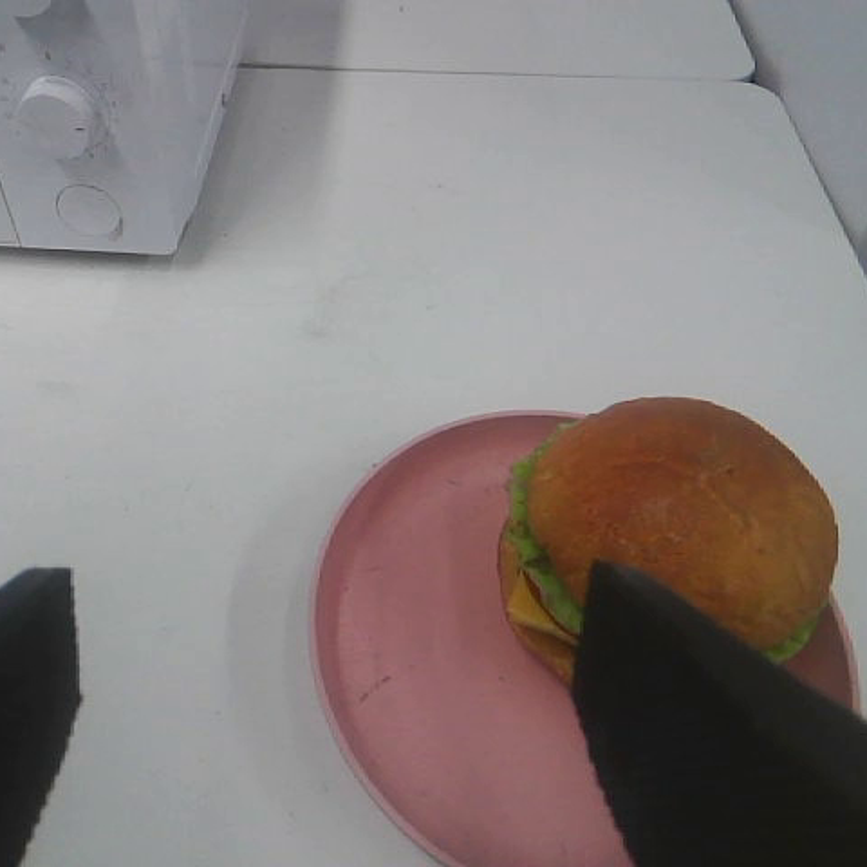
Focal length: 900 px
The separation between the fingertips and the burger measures 8.4 inches.
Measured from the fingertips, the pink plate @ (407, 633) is 10.8 inches away.
